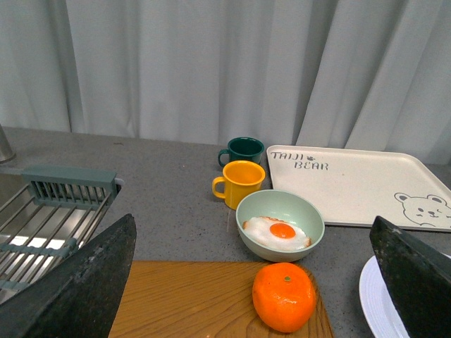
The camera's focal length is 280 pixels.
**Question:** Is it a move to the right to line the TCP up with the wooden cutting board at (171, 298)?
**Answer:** No.

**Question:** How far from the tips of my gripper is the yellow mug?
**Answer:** 0.438m.

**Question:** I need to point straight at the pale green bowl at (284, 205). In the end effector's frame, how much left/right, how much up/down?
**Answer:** Right 0.093m and down 0.226m.

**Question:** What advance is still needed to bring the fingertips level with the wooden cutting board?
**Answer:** 0.151m.

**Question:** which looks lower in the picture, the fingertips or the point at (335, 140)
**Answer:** The fingertips.

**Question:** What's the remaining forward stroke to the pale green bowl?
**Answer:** 0.314m.

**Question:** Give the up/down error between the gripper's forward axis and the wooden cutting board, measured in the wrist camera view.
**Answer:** Down 0.252m.

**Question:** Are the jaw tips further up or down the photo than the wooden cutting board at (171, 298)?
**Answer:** Up.

